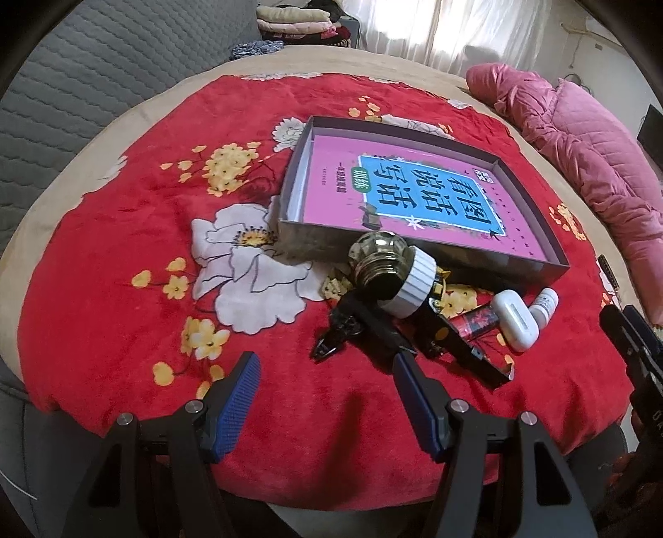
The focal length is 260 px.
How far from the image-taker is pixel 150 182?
0.734ft

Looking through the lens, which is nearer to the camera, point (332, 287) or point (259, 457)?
point (259, 457)

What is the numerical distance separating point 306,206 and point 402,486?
9.16 inches

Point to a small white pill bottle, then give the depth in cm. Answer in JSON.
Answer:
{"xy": [545, 304], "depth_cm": 17.9}

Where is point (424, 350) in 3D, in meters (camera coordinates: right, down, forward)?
(0.068, 0.043, 0.168)

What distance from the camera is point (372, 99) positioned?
15.02 inches

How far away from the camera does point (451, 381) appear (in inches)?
6.06

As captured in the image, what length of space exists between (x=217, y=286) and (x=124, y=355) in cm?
9.2

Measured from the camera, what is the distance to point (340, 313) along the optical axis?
0.539 ft

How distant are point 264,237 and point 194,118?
33.4 cm

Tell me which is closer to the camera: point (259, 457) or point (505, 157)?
point (259, 457)

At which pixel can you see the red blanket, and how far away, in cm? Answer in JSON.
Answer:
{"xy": [145, 248], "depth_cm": 18.0}

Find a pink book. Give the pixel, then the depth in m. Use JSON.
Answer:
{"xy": [414, 186], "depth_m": 0.257}

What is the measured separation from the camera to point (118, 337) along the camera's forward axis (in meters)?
0.141

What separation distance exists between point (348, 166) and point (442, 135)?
0.231 meters

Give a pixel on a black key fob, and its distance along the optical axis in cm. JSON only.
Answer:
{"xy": [352, 323], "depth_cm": 15.9}

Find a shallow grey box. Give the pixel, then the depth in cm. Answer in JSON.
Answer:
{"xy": [451, 250], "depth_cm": 17.8}

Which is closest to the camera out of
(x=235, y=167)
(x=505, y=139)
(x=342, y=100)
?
(x=235, y=167)

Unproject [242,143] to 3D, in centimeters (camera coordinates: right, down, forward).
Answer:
(-11.1, -18.9, 27.7)

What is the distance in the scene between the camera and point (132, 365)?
13.6cm

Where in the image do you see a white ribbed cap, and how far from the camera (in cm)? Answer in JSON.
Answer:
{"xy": [413, 284], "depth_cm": 15.0}

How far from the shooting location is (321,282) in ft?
0.616

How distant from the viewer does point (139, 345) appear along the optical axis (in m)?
0.145
